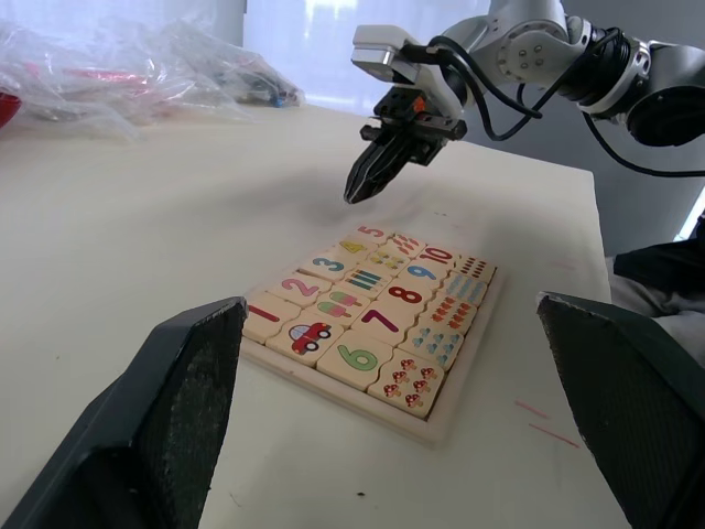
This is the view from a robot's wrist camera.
Tell me the distance between the camera and the spot at x=479, y=215. Answer in centimeters. Answer in JSON.
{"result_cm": 45.2}
From the spot at x=628, y=331, how far is the spot at x=607, y=460? Answer in centimeters. Answer in JSON.
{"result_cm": 2.3}
How far do you reckon the spot at x=270, y=186 is from the spot at x=321, y=314? Answer in centimeters. Answer in JSON.
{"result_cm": 22.1}
which of the spot at x=529, y=486 and the spot at x=607, y=460 does the camera see from farther away
Answer in JSON.
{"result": "spot at x=529, y=486"}
Could you tell me how far apart the spot at x=529, y=486 and the spot at x=479, y=215 really are? Answer in centimeters. Answer in JSON.
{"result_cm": 32.5}
Which of the spot at x=321, y=314 and the spot at x=628, y=331 is the camera farther from? Answer in JSON.
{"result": "spot at x=321, y=314"}
In this picture, how far from the camera is the spot at x=270, y=186? Answer in centimeters. Answer in JSON.
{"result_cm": 42.3}
At what distance from the camera does the spot at x=160, y=51 appear? Answer in centimeters. Answer in JSON.
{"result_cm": 63.5}
